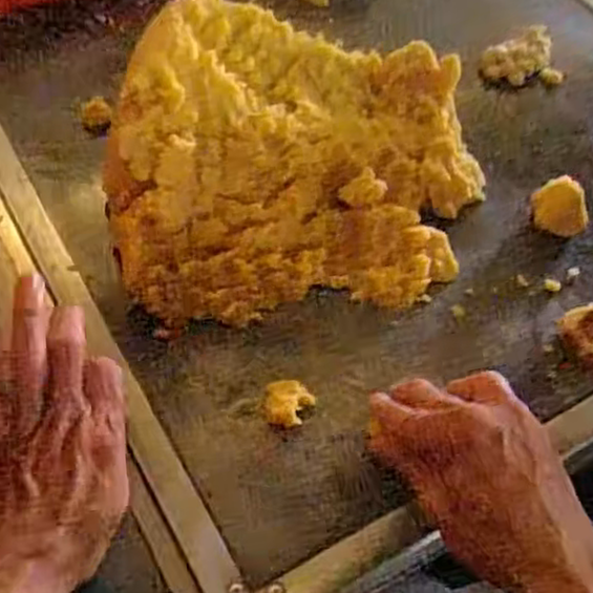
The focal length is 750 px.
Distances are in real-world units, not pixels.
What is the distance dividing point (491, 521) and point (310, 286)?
20.9cm

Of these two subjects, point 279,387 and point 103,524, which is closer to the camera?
point 103,524

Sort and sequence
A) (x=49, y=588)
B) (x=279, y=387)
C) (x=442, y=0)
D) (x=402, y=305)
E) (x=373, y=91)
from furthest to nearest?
(x=442, y=0) → (x=373, y=91) → (x=402, y=305) → (x=279, y=387) → (x=49, y=588)

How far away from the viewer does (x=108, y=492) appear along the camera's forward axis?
39.5cm

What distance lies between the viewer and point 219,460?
45.3cm

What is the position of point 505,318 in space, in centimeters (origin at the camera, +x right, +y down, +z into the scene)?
(14.8, 1.6, 53.6)

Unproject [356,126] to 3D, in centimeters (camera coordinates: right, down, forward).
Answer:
(4.5, -12.7, 55.9)

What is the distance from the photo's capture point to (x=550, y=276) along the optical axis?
0.556 metres

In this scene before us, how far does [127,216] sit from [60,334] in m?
0.117

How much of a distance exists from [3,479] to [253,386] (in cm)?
16.9

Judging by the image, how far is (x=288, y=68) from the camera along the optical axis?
54.9 centimetres

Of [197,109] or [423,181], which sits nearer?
[197,109]

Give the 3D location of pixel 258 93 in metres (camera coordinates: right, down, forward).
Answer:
(-0.027, -0.143, 0.528)

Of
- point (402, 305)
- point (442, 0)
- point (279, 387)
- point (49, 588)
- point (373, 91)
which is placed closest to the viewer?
point (49, 588)

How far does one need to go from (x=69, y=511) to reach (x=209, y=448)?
3.98 inches

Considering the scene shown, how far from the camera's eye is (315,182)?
1.731ft

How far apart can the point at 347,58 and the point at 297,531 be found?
343mm

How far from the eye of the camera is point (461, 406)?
0.399 meters

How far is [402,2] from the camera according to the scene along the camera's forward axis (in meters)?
0.842

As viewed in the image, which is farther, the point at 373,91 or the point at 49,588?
the point at 373,91

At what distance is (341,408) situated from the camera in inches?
18.82

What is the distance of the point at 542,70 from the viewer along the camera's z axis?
684 mm

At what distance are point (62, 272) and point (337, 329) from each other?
0.196 meters
